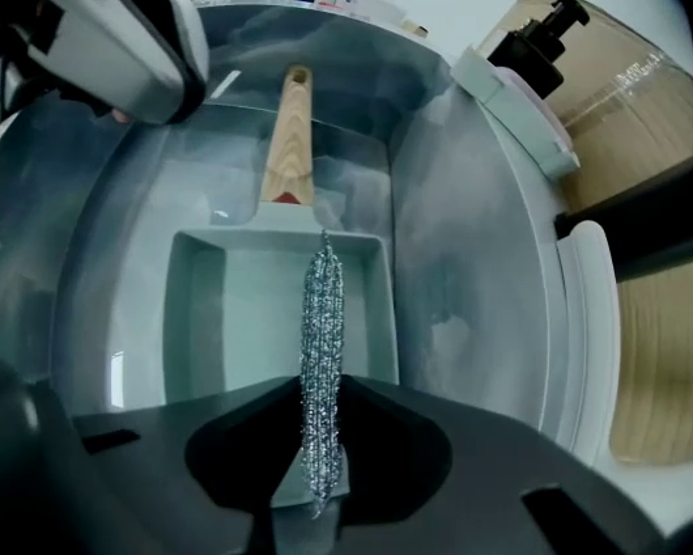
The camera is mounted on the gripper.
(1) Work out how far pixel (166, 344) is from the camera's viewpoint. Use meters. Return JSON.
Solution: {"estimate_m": 0.090}
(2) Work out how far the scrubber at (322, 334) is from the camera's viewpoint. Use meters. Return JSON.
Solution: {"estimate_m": 0.098}
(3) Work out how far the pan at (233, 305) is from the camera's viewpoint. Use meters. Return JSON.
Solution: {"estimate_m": 0.137}
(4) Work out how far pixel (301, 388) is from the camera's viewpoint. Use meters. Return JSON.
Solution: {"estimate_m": 0.092}
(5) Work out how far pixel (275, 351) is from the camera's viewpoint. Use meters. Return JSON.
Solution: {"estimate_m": 0.142}
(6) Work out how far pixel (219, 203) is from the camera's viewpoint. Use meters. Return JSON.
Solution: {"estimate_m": 0.153}
